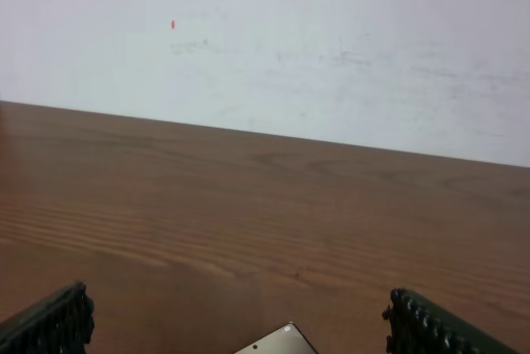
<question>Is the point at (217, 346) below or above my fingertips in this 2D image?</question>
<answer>below</answer>
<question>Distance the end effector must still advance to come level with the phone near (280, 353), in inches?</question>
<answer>3.8 in</answer>
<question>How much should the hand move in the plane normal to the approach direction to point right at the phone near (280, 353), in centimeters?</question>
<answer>2.5 cm to the right / 14.6 cm down</answer>
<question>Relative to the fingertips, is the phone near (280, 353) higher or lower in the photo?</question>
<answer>lower</answer>
